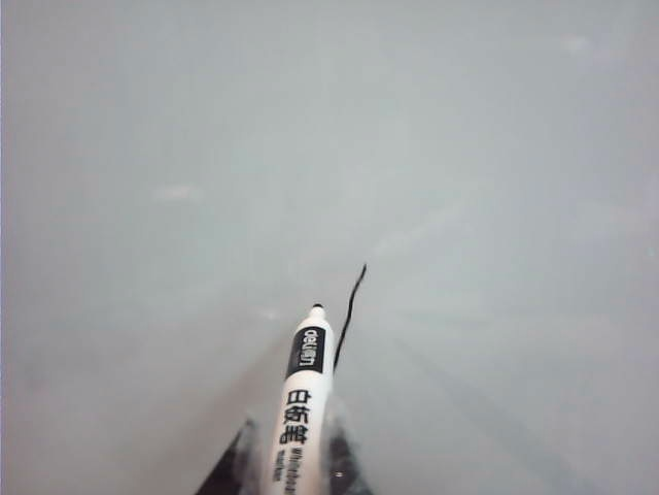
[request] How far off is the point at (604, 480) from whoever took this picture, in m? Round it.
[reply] 0.20 m
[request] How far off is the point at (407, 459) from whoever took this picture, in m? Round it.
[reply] 0.23 m
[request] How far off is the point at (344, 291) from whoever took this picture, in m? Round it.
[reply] 0.23 m
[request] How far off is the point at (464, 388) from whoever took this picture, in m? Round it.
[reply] 0.22 m
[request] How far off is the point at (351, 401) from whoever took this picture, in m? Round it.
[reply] 0.23 m
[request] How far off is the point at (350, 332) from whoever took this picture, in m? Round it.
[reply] 0.23 m
